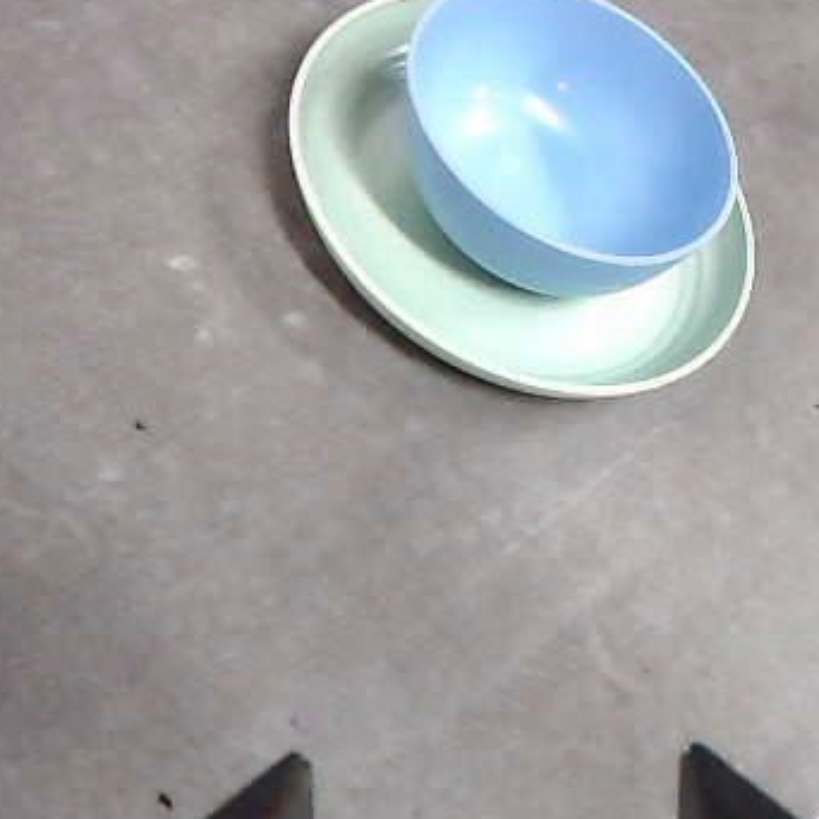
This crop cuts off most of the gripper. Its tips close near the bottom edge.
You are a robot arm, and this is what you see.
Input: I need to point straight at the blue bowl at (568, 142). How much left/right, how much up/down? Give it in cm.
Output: 2.9 centimeters to the right and 6.0 centimeters up should do it.
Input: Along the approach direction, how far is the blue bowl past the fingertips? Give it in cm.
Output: About 39.4 centimeters, forward only.
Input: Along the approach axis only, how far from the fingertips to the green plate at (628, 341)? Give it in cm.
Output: 34.4 centimeters ahead.
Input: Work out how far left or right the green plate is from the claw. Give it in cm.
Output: 5.3 centimeters to the right.
